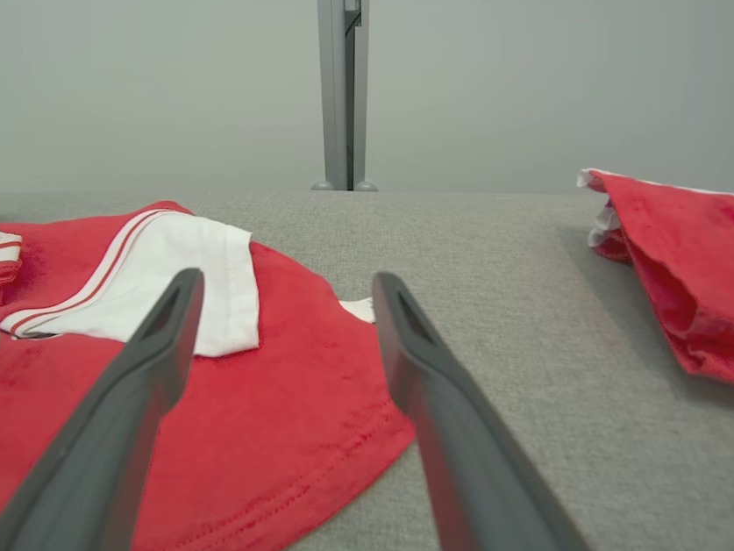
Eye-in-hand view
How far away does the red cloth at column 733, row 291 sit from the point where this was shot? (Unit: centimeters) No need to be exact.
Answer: Roughly 21 centimeters.
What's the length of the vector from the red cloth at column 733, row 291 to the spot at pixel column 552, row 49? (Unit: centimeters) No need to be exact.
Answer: The distance is about 46 centimeters.
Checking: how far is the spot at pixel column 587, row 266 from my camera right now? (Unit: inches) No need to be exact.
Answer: Somewhere near 11 inches.
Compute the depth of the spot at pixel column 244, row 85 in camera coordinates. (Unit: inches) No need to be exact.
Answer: The depth is 24 inches.
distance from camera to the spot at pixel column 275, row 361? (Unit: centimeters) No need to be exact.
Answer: Roughly 20 centimeters from the viewpoint.
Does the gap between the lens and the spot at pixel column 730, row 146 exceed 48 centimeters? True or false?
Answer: True.
